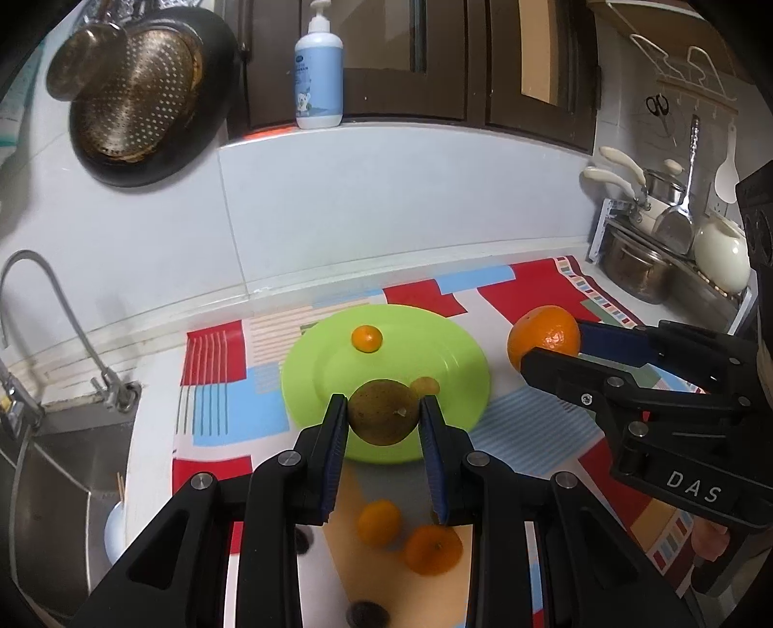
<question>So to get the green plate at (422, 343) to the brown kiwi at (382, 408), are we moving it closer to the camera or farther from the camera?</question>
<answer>Closer.</answer>
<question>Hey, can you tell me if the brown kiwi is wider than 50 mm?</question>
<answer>No.</answer>
